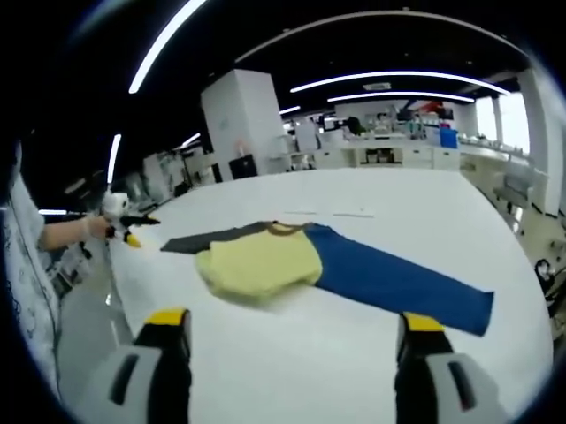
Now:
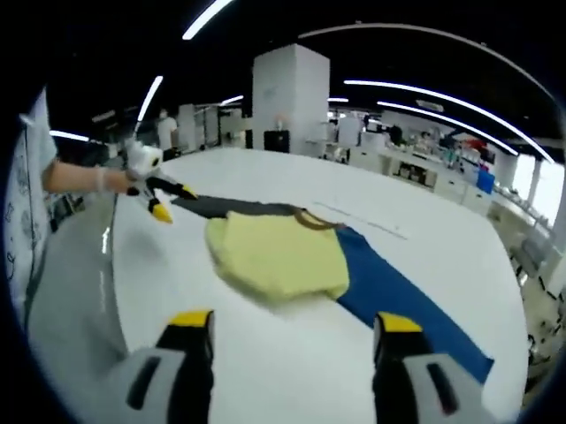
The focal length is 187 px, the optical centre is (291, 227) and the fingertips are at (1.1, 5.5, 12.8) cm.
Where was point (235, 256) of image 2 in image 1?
[222, 274]
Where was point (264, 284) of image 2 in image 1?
[248, 288]
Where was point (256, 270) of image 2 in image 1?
[241, 280]
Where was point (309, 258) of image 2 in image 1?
[284, 258]
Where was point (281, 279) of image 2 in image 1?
[262, 280]
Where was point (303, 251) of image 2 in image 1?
[278, 255]
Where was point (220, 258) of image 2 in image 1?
[210, 279]
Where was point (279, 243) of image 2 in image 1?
[256, 254]
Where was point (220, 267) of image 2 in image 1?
[212, 286]
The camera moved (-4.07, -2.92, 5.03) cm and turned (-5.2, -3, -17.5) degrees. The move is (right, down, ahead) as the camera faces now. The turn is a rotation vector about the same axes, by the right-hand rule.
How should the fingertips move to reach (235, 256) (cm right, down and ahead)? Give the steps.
Same point in image 1: (222, 274)
Lens distortion: small
Without the rotation = (222, 274) rotated by (5.2, 3, 17.5) degrees = (226, 235)
Disparity in y = 235 - 256 = -21 px
Pixels from centre = 235 - 227 = 8 px
Depth = (focal length * move down - pixels from centre * move ahead) / disparity = (187 * (-2.92) - 8 * 5.03) / (-21) = (-546.04 - 40.24) / (-21) = -586.28 / (-21) = 27.9 cm
Right of the camera ≈ -8.6 cm
Down from the camera ≈ 4.5 cm
Offset = (right, down, depth) - fingertips = (-8.6, 4.5, 27.9) - (1.1, 5.5, 12.8) = (-9.7, -1.0, 15.1) cm
Would closing now pinch that exact spot? no
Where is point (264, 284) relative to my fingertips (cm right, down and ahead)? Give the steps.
Same point in image 1: (248, 288)
Lens distortion: small
Without the rotation = (248, 288) rotated by (5.2, 3, 17.5) degrees = (246, 256)
Disparity in y = 256 - 284 = -28 px
Pixels from centre = 256 - 227 = 29 px
Depth = (focal length * move down - pixels from centre * move ahead) / disparity = (187 * (-2.92) - 29 * 5.03) / (-28) = (-546.04 - 145.87) / (-28) = -691.91 / (-28) = 24.7 cm
Right of the camera ≈ -3.6 cm
Down from the camera ≈ 7.9 cm
Offset = (right, down, depth) - fingertips = (-3.6, 7.9, 24.7) - (1.1, 5.5, 12.8) = (-4.7, 2.4, 11.9) cm
Would closing now pinch that exact spot? no
